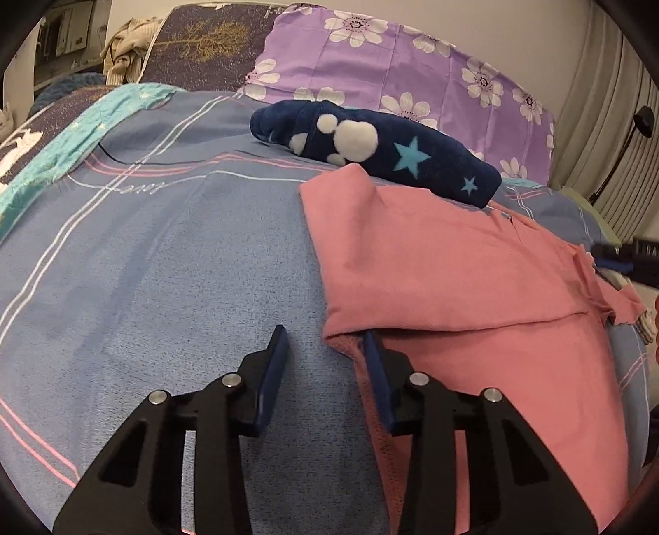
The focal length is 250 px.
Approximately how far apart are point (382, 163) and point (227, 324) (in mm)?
293

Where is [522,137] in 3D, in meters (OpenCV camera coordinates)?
(0.936, -0.621, 0.809)

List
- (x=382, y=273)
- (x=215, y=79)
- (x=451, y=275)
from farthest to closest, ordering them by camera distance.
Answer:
(x=215, y=79), (x=451, y=275), (x=382, y=273)

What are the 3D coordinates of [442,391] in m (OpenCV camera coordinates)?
(0.039, 0.041, 0.071)

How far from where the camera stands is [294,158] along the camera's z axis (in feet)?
0.982

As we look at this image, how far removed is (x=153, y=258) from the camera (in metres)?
0.147

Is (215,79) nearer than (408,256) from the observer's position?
No

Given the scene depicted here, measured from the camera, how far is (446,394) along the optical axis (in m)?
0.069

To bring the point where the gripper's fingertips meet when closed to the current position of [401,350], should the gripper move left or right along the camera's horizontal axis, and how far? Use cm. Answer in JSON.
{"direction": "right", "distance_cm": 4.0}

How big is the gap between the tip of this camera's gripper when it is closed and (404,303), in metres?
0.048

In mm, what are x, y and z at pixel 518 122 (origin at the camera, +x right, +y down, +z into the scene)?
(911, -690, 783)

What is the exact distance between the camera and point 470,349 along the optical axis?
0.134m

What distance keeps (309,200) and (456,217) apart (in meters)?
0.169

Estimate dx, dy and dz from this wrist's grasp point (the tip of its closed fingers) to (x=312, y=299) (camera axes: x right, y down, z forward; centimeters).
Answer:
(-0.8, -1.6, 1.6)

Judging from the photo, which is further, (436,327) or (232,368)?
(436,327)

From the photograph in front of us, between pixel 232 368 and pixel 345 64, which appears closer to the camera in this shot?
pixel 232 368

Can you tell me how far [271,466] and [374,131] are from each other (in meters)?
0.361

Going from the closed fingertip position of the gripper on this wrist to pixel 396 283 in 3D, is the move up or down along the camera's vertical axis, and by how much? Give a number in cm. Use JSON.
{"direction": "up", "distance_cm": 2.5}

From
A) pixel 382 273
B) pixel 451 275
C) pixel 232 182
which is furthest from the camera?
pixel 232 182

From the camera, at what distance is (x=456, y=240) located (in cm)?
21.5

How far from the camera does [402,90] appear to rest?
2.439ft

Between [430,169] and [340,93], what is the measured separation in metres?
0.634

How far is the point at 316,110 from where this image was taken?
310mm

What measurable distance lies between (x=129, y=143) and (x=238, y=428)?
1.411 feet

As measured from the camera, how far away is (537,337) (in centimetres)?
15.2

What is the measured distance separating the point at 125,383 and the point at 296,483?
9.5 cm

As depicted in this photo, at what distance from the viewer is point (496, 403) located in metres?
0.061
